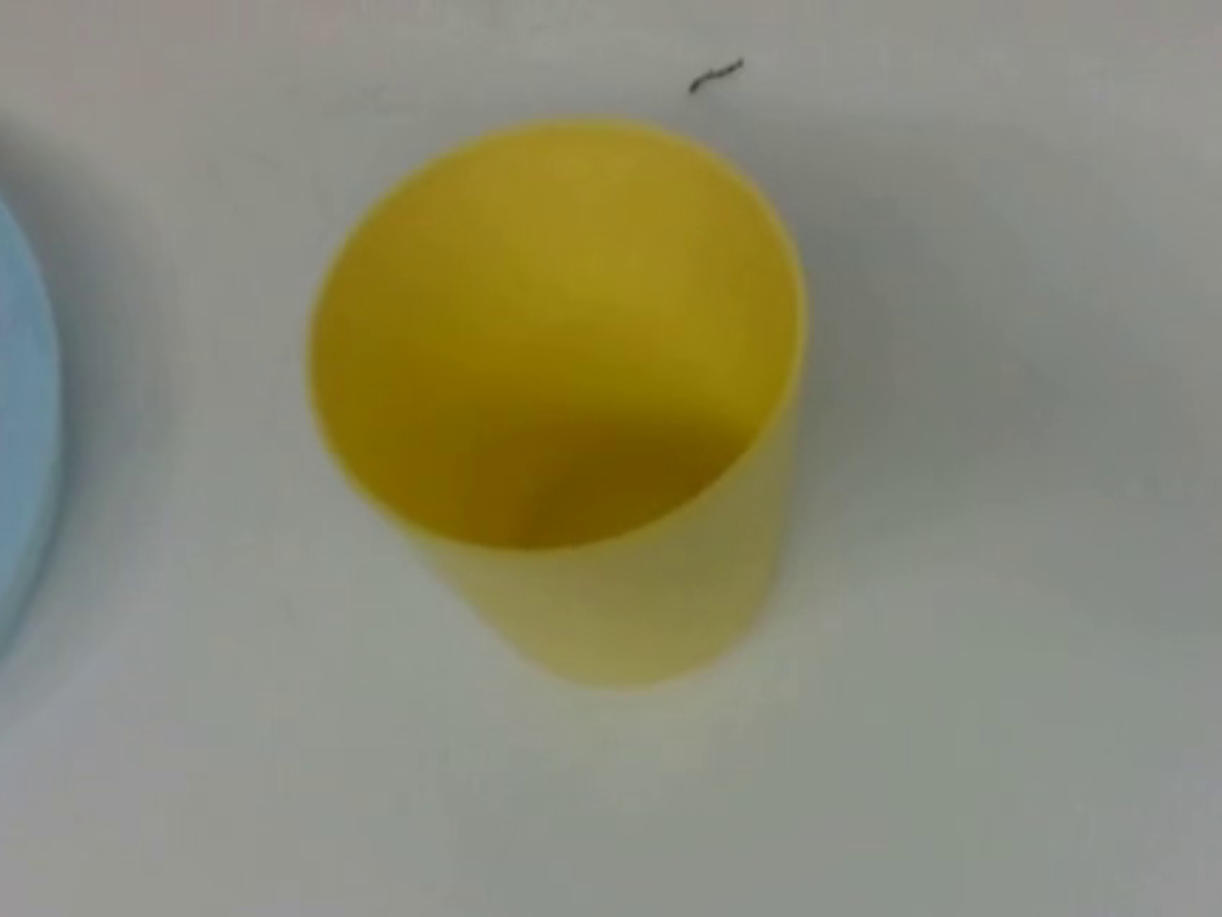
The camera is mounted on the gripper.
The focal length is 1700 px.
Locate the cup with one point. (564, 397)
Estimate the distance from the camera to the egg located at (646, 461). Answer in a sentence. I don't see an egg.
